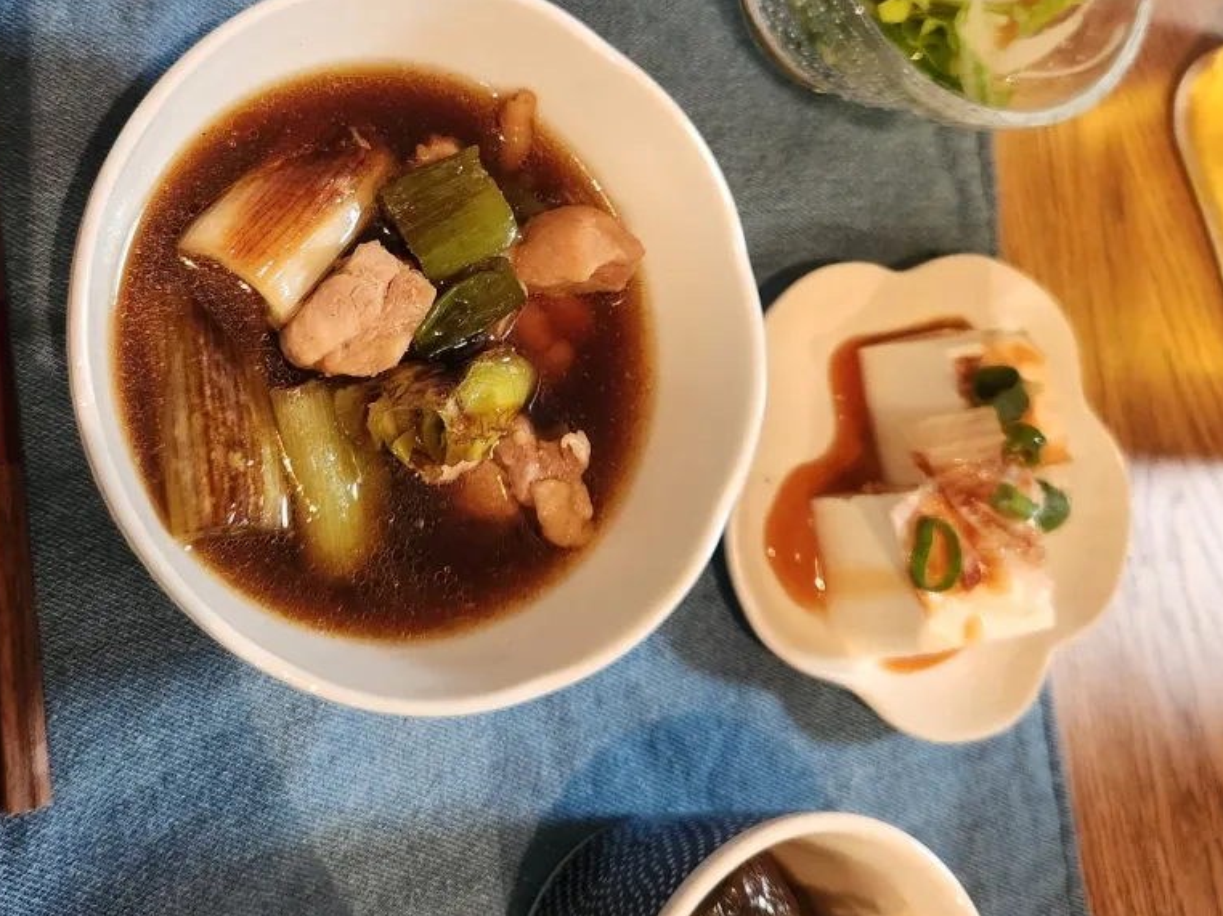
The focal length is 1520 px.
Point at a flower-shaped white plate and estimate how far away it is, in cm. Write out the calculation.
Position in the image: (812, 430)
Opposite edges: (883, 265), (978, 738)
Size in pixels = √((978 − 883)² + (738 − 265)²) = 482 px
True size ≈ 10.4 cm
Distance = focal length × true size / size in pixels = 1520 × 10.4 / 482 = 32.8 cm
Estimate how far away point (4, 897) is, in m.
0.25
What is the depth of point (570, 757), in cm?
29.7
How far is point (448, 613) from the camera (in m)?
0.28
